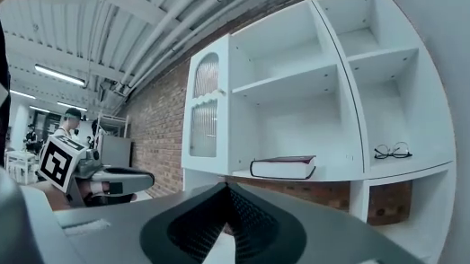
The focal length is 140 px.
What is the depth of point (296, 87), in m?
0.483
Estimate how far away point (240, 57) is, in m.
0.654
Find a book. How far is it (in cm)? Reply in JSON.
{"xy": [282, 165], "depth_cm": 32.6}
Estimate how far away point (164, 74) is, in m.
1.805
